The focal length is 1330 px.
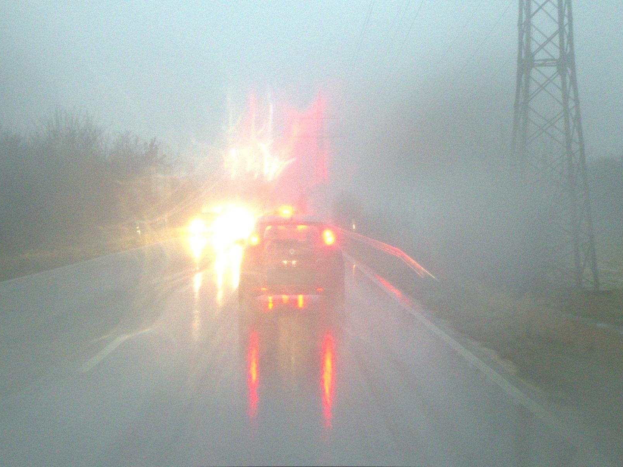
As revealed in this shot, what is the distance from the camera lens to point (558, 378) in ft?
39.7

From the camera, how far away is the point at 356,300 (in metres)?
19.7

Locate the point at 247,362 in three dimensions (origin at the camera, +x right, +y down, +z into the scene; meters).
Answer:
(-0.93, 1.88, 19.60)

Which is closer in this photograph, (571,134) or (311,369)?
(311,369)

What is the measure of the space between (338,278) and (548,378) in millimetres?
7755

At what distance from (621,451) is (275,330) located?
11.2 metres

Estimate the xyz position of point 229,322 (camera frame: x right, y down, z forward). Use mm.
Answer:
(-1203, 1285, 19506)

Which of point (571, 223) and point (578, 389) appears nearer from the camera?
point (578, 389)

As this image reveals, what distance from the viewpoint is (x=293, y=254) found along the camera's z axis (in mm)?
19640

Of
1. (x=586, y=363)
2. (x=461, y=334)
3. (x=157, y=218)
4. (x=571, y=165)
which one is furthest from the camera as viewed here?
(x=157, y=218)

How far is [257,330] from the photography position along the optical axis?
19.6 meters

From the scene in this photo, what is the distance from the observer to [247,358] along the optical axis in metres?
19.6

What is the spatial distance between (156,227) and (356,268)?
130ft

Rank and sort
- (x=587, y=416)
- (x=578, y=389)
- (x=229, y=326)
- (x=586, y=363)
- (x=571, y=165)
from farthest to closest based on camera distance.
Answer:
(x=571, y=165), (x=229, y=326), (x=586, y=363), (x=578, y=389), (x=587, y=416)

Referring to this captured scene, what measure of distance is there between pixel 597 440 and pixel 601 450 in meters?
0.51

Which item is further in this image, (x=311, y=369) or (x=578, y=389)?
(x=311, y=369)

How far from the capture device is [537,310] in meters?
19.5

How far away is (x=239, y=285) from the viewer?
19.7 meters

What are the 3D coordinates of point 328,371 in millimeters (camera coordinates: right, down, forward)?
(241, 2012, 19540)

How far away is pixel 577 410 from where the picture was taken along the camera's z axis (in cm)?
1051

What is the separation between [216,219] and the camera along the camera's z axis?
74.2 meters

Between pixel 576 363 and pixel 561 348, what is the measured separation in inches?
43.3

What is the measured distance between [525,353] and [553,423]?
14.1ft
